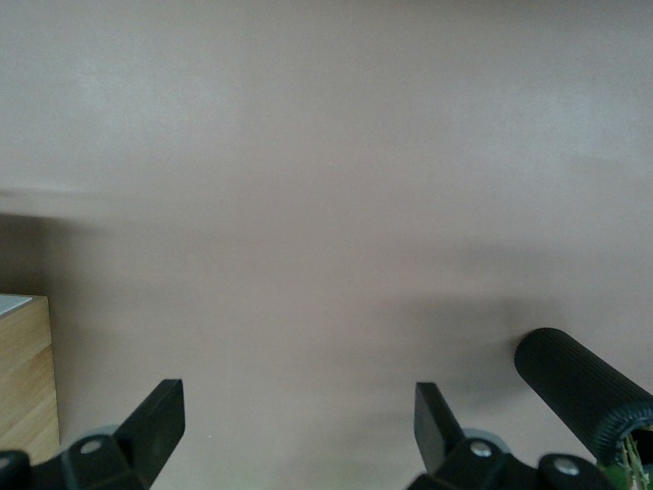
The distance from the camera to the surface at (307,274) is 57 cm.
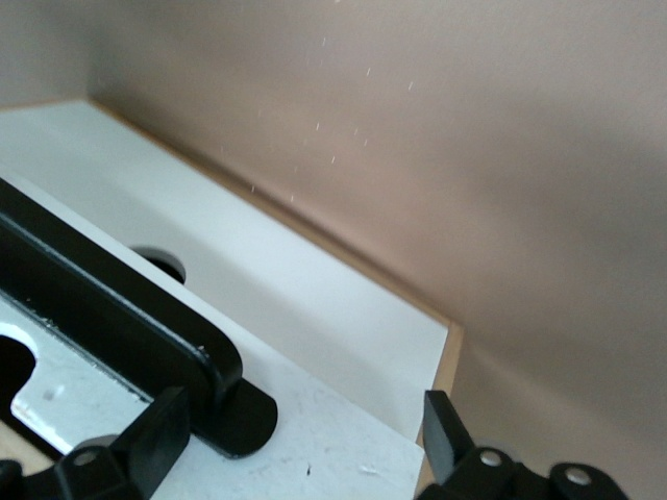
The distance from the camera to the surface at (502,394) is 29 cm.
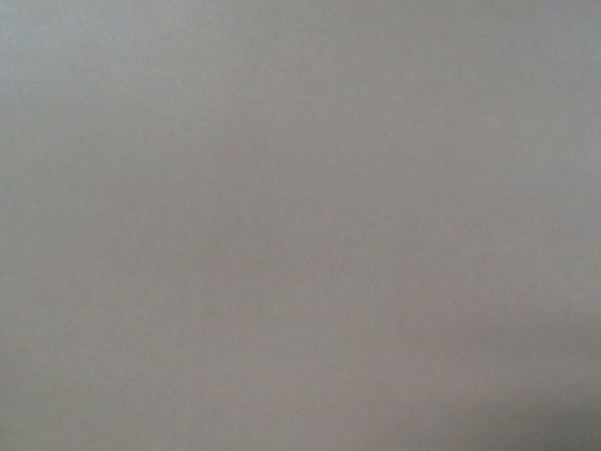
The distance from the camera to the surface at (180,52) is 59 cm.
